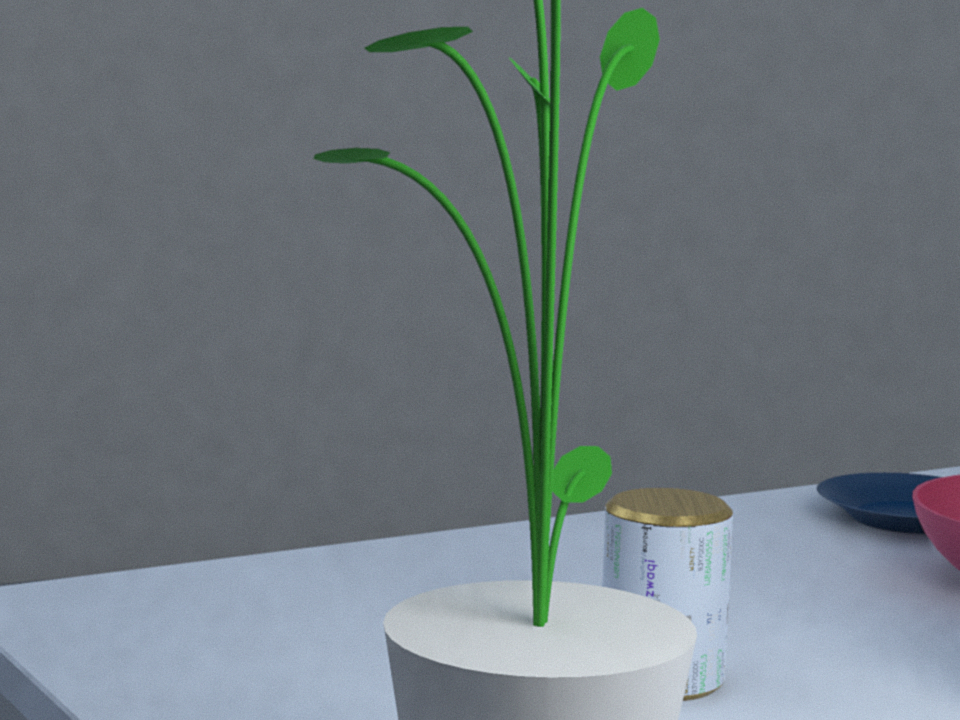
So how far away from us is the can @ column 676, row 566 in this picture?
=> Roughly 121 centimetres from the viewpoint.
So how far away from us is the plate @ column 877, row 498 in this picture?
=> Roughly 169 centimetres from the viewpoint.
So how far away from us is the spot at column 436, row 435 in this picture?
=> Roughly 448 centimetres from the viewpoint.
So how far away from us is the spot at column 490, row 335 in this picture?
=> Roughly 449 centimetres from the viewpoint.
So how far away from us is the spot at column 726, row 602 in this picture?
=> Roughly 124 centimetres from the viewpoint.
